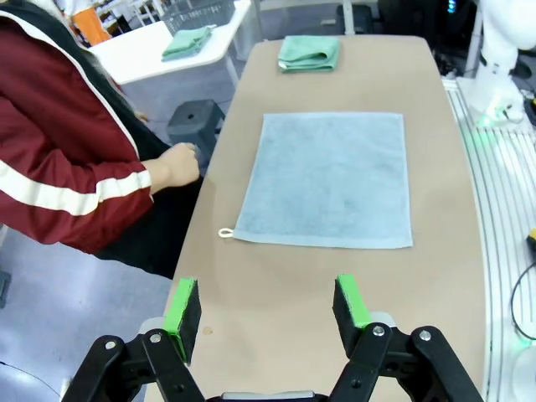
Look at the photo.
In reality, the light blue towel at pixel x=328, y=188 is 34 centimeters wide.
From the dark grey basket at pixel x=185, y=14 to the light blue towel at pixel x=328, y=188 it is 106 centimeters.
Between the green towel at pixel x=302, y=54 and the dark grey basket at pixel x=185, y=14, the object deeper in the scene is the dark grey basket.
